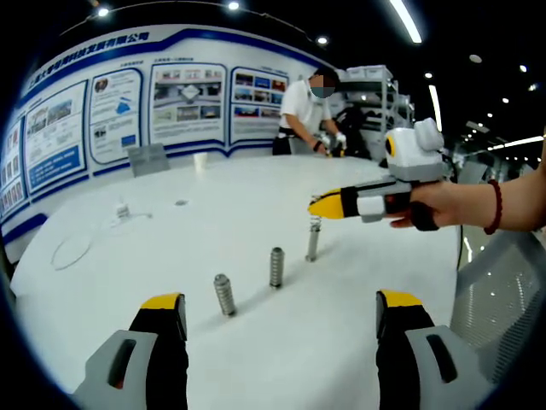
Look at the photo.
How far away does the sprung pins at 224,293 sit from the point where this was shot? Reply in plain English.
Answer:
The sprung pins at 224,293 sits about 0.153 metres away.
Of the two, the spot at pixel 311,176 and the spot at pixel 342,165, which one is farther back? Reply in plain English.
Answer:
That's the spot at pixel 342,165.
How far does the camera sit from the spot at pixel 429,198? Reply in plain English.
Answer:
It's 0.156 metres away.
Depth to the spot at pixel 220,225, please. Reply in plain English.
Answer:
The depth is 0.351 metres.
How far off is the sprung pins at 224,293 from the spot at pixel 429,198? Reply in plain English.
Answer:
Roughly 0.245 metres.
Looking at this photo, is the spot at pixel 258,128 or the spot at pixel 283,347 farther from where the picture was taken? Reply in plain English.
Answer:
My answer is the spot at pixel 258,128.
